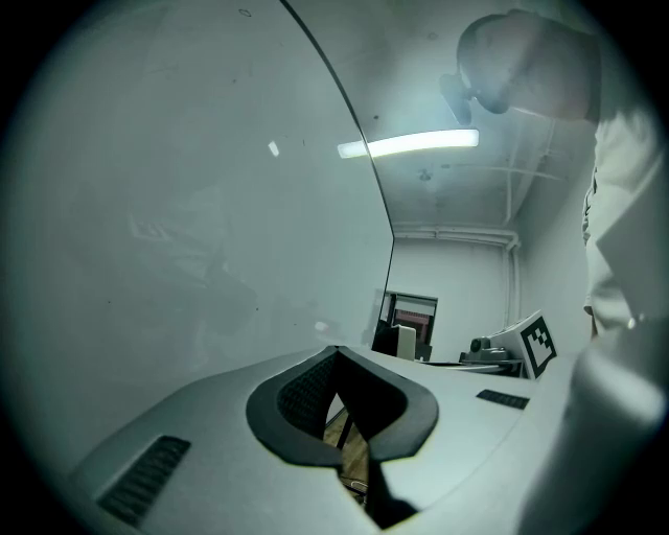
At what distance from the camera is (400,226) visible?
269.8cm

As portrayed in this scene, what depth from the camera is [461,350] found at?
1.851 meters

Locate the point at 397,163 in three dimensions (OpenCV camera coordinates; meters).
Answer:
(0.820, -1.350, 1.752)

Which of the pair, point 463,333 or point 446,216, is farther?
point 446,216

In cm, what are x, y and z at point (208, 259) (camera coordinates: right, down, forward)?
(-11.3, -0.7, 12.0)

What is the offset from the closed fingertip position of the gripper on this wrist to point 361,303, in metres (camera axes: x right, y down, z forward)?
(0.078, 0.064, 0.388)

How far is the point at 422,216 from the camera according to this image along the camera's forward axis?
94.42 inches

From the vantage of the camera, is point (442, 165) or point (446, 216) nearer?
point (442, 165)

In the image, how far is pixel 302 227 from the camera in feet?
0.741

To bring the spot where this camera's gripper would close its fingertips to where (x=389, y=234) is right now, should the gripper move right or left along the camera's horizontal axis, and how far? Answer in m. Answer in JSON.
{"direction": "right", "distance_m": 0.274}

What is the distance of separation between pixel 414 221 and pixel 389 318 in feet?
5.858

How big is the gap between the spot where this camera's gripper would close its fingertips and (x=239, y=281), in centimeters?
12.0

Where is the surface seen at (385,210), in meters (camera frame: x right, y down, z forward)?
(0.224, -0.251, 0.657)

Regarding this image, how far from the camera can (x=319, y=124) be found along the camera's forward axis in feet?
0.716

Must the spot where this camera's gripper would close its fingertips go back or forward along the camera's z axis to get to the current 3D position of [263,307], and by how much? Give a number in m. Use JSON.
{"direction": "forward", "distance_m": 0.070}

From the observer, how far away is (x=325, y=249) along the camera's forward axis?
0.285 m

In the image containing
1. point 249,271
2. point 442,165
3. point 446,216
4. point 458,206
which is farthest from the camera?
point 446,216

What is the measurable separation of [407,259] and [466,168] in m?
1.721

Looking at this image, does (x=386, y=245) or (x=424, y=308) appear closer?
(x=386, y=245)

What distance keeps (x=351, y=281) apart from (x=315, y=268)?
0.548 ft

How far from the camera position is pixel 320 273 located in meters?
0.278

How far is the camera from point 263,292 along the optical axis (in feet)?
0.586

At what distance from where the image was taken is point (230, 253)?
5.44 inches

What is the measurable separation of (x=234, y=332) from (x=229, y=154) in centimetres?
18.4

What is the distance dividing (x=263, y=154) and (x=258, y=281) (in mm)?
149

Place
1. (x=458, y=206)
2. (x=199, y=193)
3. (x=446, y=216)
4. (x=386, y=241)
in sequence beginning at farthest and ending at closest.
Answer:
(x=446, y=216) → (x=458, y=206) → (x=386, y=241) → (x=199, y=193)

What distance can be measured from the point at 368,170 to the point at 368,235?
203 mm
